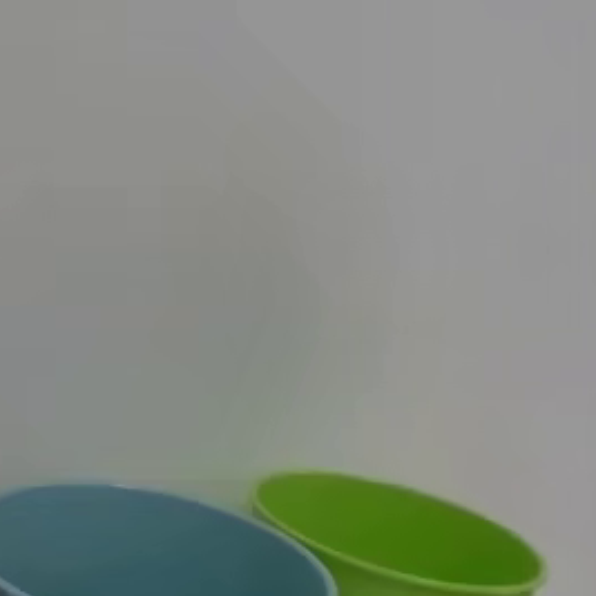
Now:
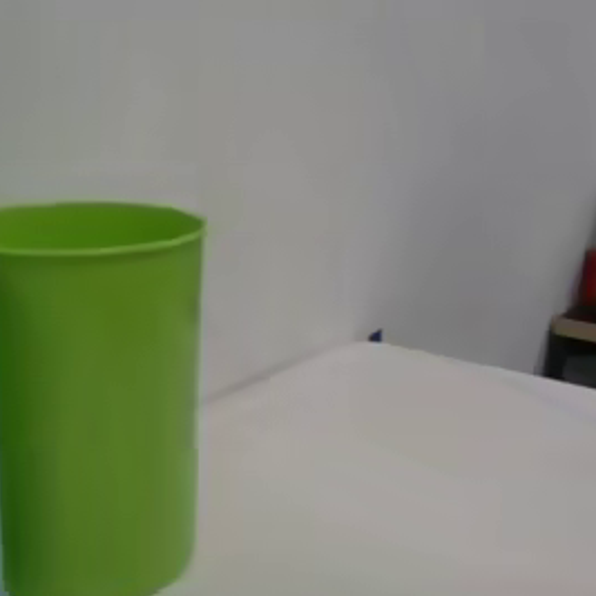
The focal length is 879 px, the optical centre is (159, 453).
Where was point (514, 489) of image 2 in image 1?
out of view
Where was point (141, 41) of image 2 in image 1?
[482, 333]
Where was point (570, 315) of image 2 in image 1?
out of view
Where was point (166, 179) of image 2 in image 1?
[465, 465]
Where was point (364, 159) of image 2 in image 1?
out of view
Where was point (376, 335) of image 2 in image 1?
out of view
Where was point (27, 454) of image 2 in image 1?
out of view
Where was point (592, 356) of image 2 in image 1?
out of view
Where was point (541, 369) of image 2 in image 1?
out of view
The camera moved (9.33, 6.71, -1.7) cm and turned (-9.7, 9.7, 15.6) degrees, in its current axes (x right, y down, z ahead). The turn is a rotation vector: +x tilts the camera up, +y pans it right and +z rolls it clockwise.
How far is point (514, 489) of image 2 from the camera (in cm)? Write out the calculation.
Match in image 1: out of view, so can't triangulate
Estimated depth ≈ 68.6 cm
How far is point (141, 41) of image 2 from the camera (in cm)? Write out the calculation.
Match in image 1: (482, 333)
Lens distortion: small
With the camera's turn undone = (482, 333) rotated by (9.7, -9.7, -15.6) degrees = (270, 122)
Shift in x = 270 - 141 = 129 px
Pixels from centre = 270 - 159 = 111 px
Depth = (focal length · move right - pixels from centre · move ahead) / shift = (879 · 9.33 - 111 · (-1.7)) / 129 = (8201.07 - (-188.7)) / 129 = 8389.77 / 129 = 65.0 cm
